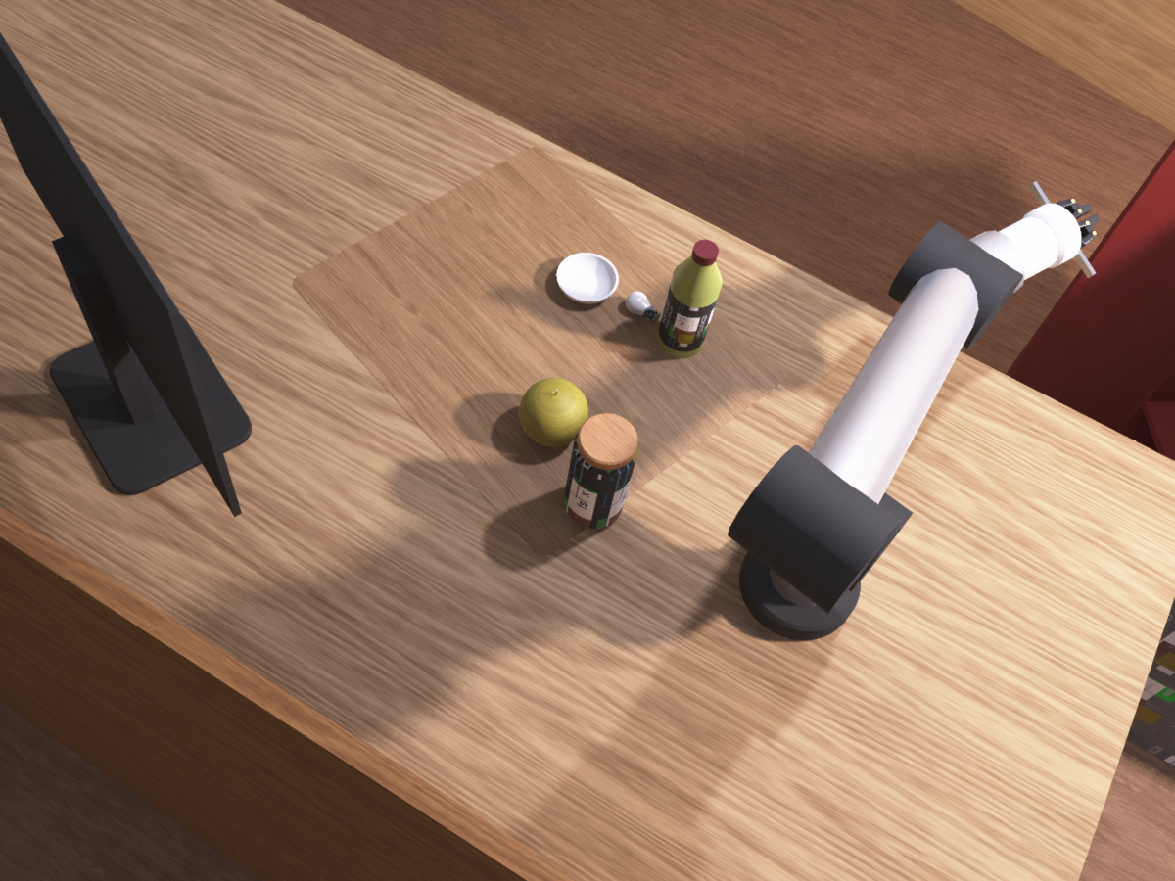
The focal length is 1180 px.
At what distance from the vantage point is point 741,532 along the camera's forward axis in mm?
1033

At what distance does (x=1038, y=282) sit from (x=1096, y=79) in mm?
795

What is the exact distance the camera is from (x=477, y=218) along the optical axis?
1610mm

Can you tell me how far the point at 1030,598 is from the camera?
1.397m

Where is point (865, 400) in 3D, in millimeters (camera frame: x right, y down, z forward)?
(267, -38, 1134)

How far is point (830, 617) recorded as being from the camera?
51.92 inches

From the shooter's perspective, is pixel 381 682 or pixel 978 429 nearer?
pixel 381 682

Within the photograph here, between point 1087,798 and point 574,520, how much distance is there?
637 millimetres

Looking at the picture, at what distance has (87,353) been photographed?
142.4 cm

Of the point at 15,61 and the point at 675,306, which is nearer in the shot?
the point at 15,61

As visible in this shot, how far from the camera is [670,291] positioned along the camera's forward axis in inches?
56.97

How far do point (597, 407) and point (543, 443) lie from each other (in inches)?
4.10

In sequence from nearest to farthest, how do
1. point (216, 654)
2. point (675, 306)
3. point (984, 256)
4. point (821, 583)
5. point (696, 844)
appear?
point (216, 654), point (821, 583), point (696, 844), point (984, 256), point (675, 306)

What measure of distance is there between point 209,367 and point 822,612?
78.3cm

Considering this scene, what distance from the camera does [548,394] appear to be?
54.43 inches

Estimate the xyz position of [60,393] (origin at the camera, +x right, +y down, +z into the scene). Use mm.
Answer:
(-623, -56, 1394)

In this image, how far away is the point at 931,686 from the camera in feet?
4.351
